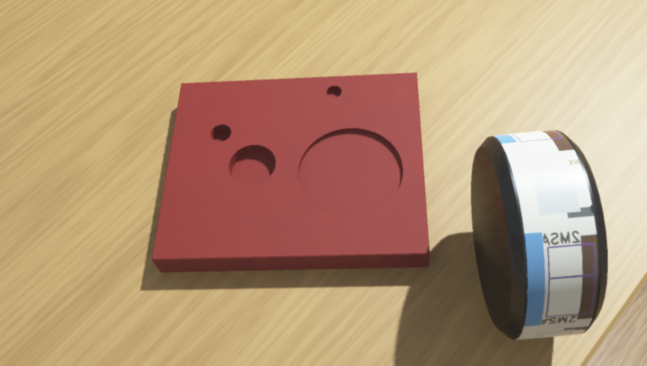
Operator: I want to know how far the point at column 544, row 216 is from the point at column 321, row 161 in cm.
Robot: 13.5
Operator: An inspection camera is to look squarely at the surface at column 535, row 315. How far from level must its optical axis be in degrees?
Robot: 17
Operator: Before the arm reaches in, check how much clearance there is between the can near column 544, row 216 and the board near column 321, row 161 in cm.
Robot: 2.1
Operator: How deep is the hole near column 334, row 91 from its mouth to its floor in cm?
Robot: 0.4
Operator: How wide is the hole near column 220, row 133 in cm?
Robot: 1.1
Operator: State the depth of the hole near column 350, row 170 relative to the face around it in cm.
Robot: 0.3
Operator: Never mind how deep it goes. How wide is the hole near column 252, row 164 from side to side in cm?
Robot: 2.5
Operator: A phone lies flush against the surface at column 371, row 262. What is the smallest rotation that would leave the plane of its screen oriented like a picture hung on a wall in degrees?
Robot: 0
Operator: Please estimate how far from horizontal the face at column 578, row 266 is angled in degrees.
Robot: 43
